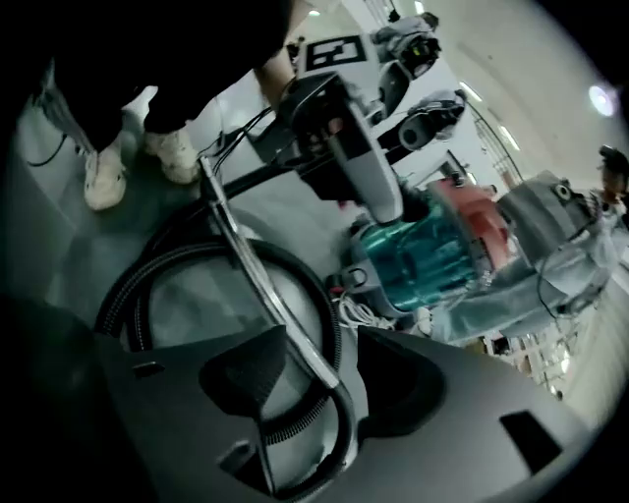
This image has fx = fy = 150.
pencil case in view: False
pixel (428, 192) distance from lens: 11.6in
